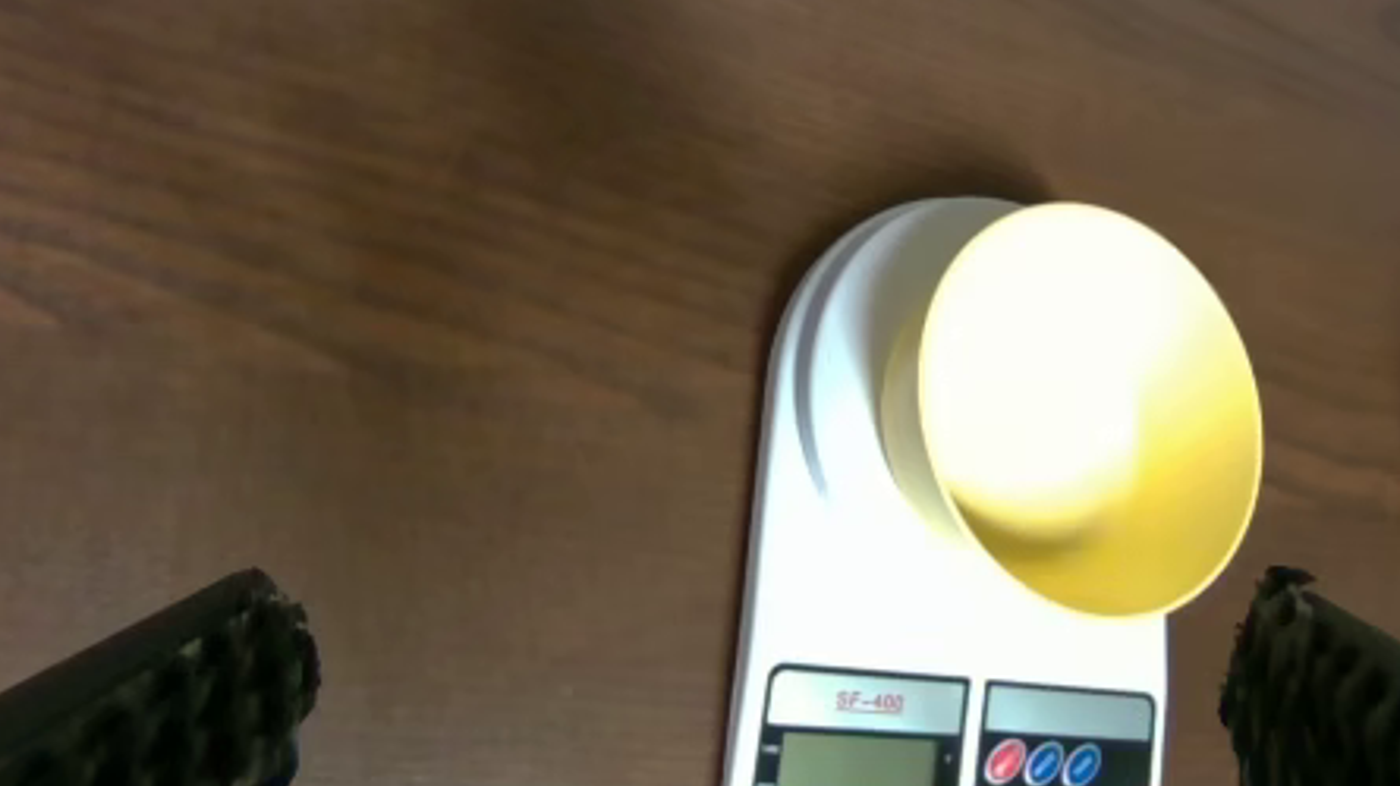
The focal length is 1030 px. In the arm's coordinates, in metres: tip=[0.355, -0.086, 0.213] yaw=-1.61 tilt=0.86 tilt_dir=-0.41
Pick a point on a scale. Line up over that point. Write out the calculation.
Scale: at (945, 705)
Going straight down, the gripper lands at: (469, 638)
Error right in the picture: about 0.141 m
Error up in the picture: about -0.017 m
Picture right, in the arm's axes = (cos(yaw), sin(yaw)) = (cos(-1.61), sin(-1.61)) = (-0.039, -0.999)
Picture up, in the arm's axes = (-sin(yaw), cos(yaw)) = (0.999, -0.039)
Move = error right * picture right + error up * picture up = 0.141 * (-0.039, -0.999) + (-0.017) * (0.999, -0.039) = (-0.022, -0.140) m
Goal = tip + move = (0.355, -0.086) + (-0.022, -0.140) = (0.333, -0.226) m
Distance to move = sqrt((-0.022)^2 + (-0.140)^2) = 0.142 m
Lined up to begin with (within 0.02 m)? 0.142 >= 0.02, so no
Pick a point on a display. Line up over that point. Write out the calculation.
Display: at (841, 768)
Going straight down, the gripper lands at: (469, 638)
Error right in the picture: about 0.106 m
Error up in the picture: about -0.035 m
Picture right, in the arm's axes = (cos(yaw), sin(yaw)) = (cos(-1.61), sin(-1.61)) = (-0.039, -0.999)
Picture up, in the arm's axes = (-sin(yaw), cos(yaw)) = (0.999, -0.039)
Move = error right * picture right + error up * picture up = 0.106 * (-0.039, -0.999) + (-0.035) * (0.999, -0.039) = (-0.039, -0.105) m
Goal = tip + move = (0.355, -0.086) + (-0.039, -0.105) = (0.316, -0.191) m
Distance to move = sqrt((-0.039)^2 + (-0.105)^2) = 0.112 m
Lined up to begin with (within 0.02 m)? 0.112 >= 0.02, so no
